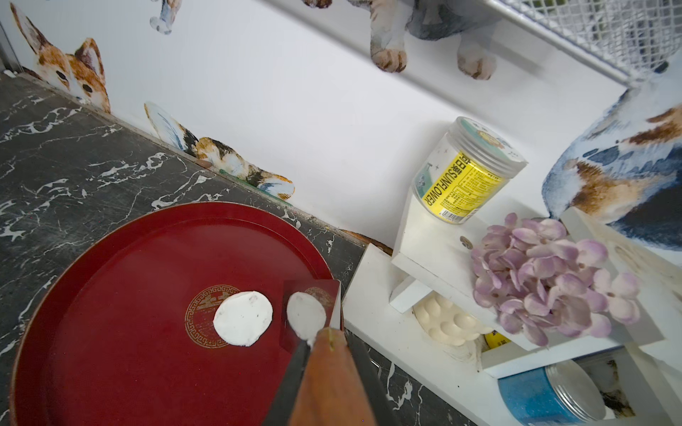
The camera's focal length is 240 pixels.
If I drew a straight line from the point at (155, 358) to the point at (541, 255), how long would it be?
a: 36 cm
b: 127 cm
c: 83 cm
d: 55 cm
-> a
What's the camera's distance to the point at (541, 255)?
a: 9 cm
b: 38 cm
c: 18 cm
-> c
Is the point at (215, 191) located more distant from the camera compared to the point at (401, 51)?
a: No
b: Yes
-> b
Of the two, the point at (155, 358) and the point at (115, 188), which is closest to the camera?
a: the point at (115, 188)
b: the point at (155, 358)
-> b
